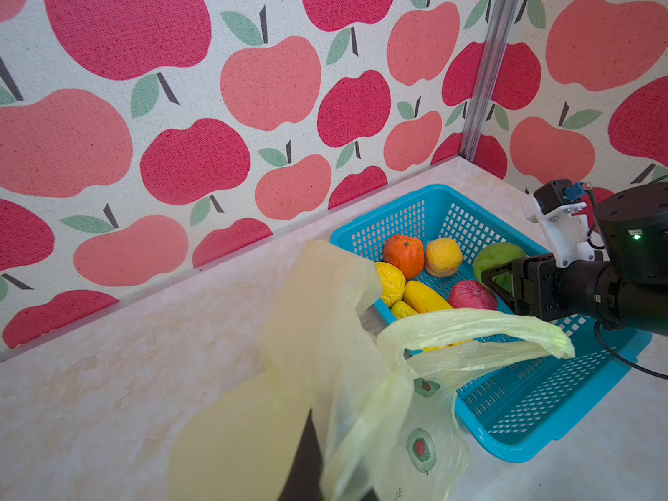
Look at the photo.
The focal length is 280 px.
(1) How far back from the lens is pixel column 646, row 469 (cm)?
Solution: approx. 33.7 cm
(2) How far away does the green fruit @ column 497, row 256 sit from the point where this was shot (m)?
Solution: approx. 0.416 m
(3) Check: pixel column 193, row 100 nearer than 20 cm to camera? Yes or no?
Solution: no
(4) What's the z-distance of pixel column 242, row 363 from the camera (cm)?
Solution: approx. 44.8 cm
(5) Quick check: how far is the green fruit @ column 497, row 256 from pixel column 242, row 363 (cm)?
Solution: approx. 41.8 cm
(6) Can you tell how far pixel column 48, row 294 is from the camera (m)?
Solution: approx. 0.493 m
